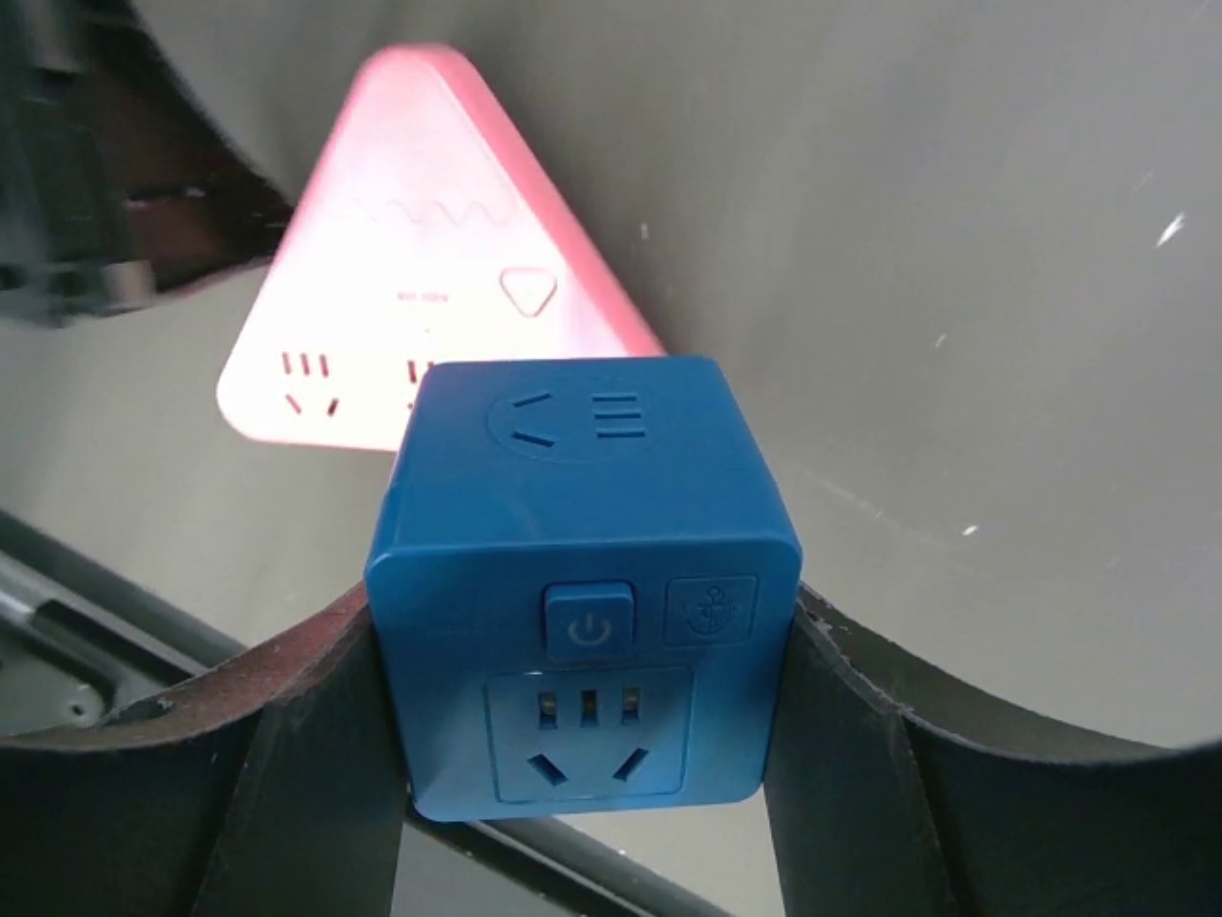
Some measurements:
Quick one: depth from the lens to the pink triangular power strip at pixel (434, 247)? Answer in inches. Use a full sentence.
The pink triangular power strip at pixel (434, 247) lies at roughly 8.2 inches from the camera.
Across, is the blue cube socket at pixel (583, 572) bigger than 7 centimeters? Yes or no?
no
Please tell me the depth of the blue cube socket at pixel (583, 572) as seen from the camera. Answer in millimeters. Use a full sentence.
The distance between the lens and the blue cube socket at pixel (583, 572) is 99 millimeters.
